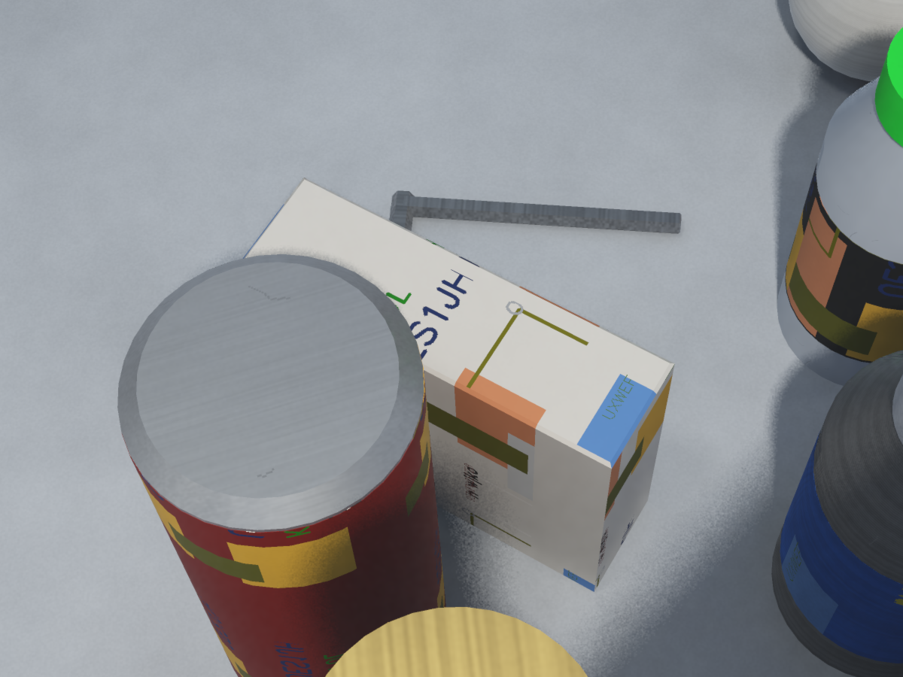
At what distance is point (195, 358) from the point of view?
289mm

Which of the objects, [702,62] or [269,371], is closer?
[269,371]

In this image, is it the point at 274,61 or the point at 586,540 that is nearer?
the point at 586,540

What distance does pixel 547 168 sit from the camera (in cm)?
46.5

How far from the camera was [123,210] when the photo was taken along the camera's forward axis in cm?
46.3

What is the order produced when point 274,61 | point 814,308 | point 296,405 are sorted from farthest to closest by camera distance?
1. point 274,61
2. point 814,308
3. point 296,405

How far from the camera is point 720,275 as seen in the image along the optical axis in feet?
1.470

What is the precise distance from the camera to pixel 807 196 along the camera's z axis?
400mm

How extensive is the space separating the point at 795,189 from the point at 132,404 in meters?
0.233

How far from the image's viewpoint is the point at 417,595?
1.129 feet

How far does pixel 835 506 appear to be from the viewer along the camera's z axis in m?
0.341

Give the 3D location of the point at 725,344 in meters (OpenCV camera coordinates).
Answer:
(0.071, 0.001, 0.438)

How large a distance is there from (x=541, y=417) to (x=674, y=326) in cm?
10.5

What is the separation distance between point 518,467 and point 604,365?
33mm

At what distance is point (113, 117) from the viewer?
0.477 metres

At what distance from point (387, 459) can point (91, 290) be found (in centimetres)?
19.2

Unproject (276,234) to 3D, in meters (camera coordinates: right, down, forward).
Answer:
(-0.038, -0.023, 0.368)
